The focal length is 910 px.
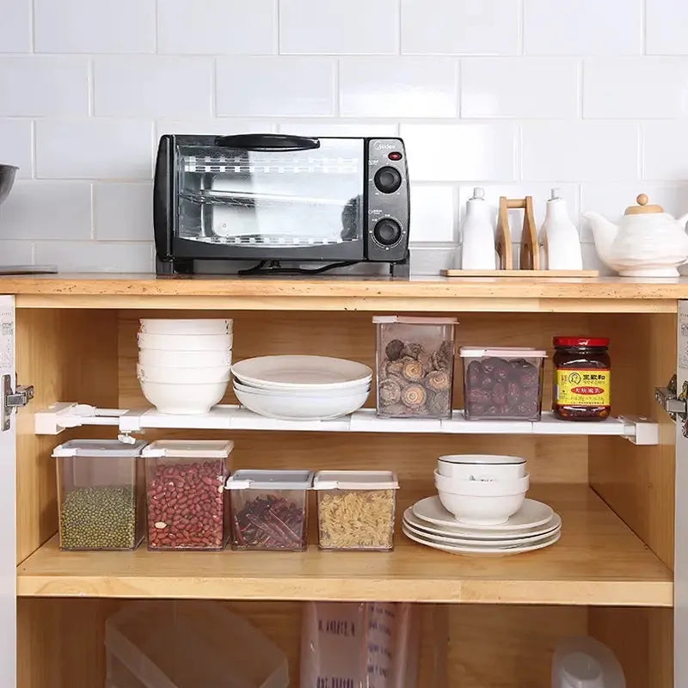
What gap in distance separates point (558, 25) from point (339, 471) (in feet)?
3.24

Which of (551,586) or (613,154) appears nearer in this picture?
(551,586)

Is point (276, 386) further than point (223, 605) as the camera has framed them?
No

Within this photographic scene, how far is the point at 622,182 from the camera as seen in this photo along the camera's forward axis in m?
1.80

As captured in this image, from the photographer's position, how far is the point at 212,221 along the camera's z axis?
1564 millimetres

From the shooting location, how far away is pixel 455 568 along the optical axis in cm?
138

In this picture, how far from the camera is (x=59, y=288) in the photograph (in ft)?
4.28

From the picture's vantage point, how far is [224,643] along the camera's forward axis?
184 cm

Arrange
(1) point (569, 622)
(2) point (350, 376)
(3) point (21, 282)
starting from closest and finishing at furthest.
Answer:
(3) point (21, 282), (2) point (350, 376), (1) point (569, 622)

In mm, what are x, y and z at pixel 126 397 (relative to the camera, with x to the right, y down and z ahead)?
(-435, 108, 1820)

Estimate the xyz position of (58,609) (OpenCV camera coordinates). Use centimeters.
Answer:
(-50, 46, 158)

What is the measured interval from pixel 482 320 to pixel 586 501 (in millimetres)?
401

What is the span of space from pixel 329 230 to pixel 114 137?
55 centimetres

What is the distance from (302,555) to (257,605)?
47 cm

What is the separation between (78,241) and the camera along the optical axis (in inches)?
71.7

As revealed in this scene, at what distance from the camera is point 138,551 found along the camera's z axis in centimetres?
146

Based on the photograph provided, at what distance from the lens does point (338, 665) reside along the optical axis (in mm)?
1672

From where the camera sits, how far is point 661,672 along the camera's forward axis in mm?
1388

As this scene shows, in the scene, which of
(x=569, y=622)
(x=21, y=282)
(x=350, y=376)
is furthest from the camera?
(x=569, y=622)

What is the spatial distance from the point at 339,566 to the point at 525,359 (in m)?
0.44

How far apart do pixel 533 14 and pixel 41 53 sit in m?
0.98

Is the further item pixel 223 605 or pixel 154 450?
pixel 223 605

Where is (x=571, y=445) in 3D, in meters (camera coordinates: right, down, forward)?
(0.46, 0.20, 1.82)
